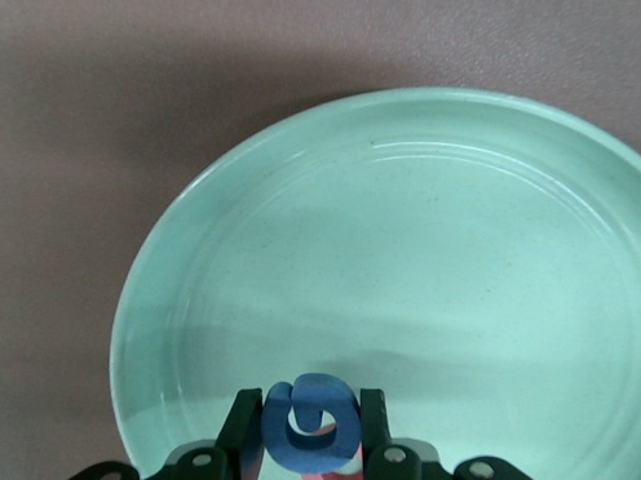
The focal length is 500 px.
What distance is the mint green plate at pixel (x=469, y=245) from the camera at?
Answer: 16.3 centimeters
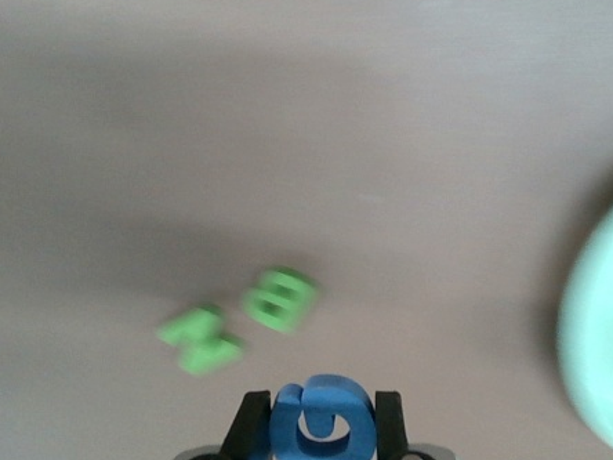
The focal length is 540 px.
What distance is pixel (x=377, y=362) from the camera at?
Answer: 28.8 centimeters
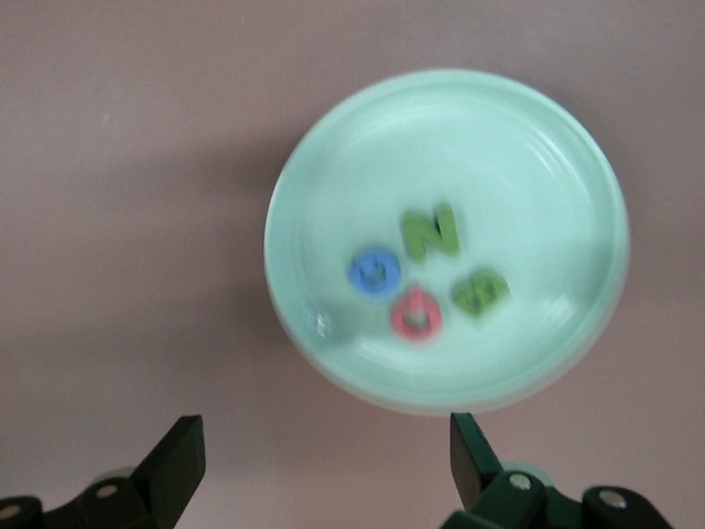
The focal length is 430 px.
What distance is the mint green plate at pixel (x=572, y=177) from the camera at?
Answer: 23.2 centimeters
